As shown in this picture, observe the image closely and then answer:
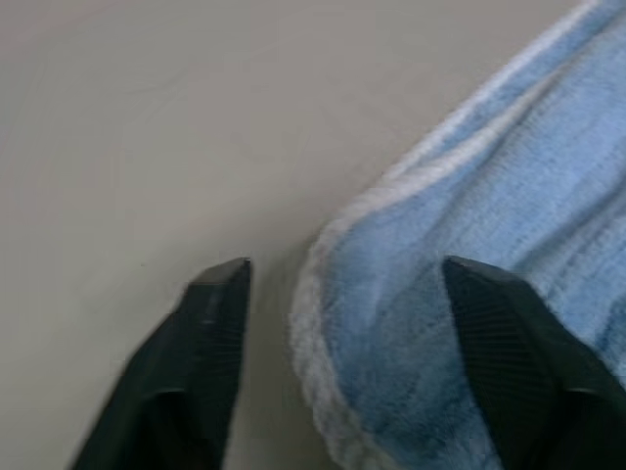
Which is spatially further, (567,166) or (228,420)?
(567,166)

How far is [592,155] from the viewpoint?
0.115m

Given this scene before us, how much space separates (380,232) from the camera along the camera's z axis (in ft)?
0.361

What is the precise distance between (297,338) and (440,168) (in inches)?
2.65

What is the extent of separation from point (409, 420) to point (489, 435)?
17 millimetres

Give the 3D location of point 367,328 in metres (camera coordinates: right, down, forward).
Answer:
(0.014, 0.023, 0.097)

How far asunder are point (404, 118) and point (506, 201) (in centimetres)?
5.4

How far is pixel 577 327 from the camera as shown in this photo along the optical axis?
0.095 meters

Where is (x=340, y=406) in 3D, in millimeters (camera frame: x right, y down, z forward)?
(6, 39, 87)

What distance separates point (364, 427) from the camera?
8.5cm

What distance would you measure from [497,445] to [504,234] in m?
0.056

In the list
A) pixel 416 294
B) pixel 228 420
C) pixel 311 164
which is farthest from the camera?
pixel 311 164

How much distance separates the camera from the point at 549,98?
0.125m

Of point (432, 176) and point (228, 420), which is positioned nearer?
point (228, 420)

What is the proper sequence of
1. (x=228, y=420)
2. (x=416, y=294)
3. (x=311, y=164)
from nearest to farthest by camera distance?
(x=228, y=420), (x=416, y=294), (x=311, y=164)

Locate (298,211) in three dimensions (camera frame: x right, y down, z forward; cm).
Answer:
(-0.5, -0.9, 13.3)

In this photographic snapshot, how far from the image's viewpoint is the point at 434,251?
0.354 ft

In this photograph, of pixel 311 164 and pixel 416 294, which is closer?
pixel 416 294

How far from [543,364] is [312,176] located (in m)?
0.099

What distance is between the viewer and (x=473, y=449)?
0.267 feet

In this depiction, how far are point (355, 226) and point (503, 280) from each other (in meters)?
0.043

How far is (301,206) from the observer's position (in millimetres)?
134

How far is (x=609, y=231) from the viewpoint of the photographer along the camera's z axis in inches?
4.04
